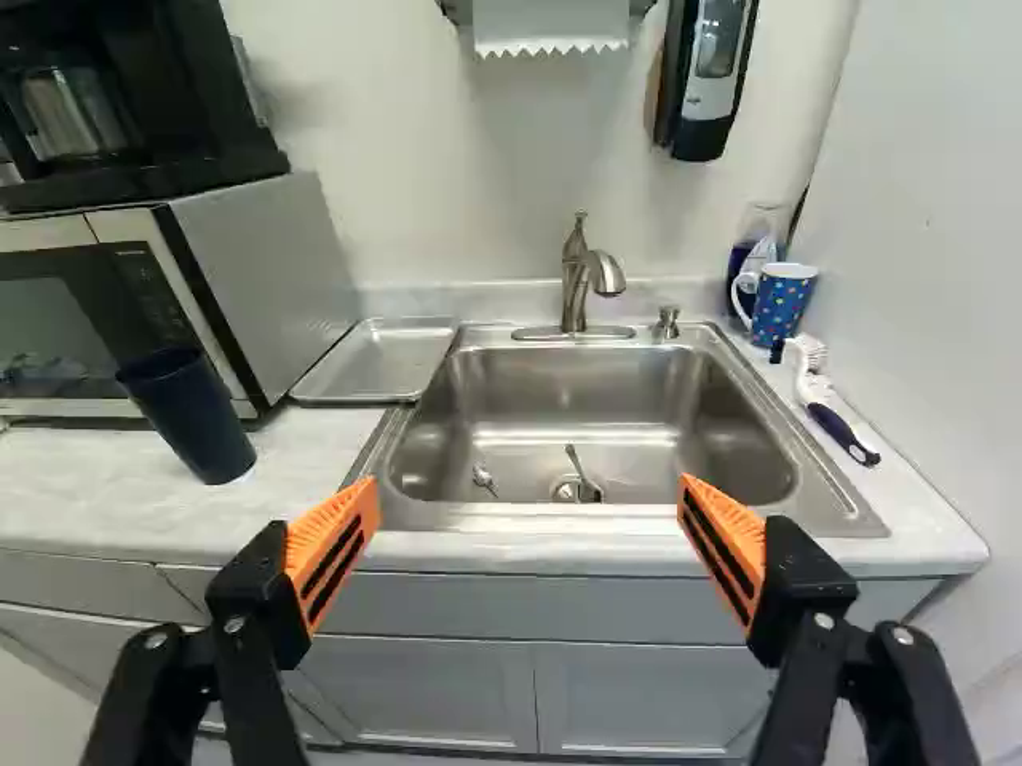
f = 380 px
Query: In the real world, how long is the dark blue cup (inches)? Just the number.
Result: 7.1
Query: how far between the dark blue cup and the brush
In inches, please. Just the number.
Result: 32.0
Query: Estimate the distance from the camera to the metal faucet. In inches, please. Just the number.
Result: 27.6
Query: Say which is nearer to the lens: the dark blue cup or the sink.
Result: dark blue cup
Query: How far is the brush from me, looking through this camera (inches)? Just the number.
Result: 20.4
Query: How far back from the lens is the blue dotted mug (inches)? Just the number.
Result: 26.0
Query: Work out how far the sink is from the metal tray. In inches, please. Just the number.
Result: 15.7
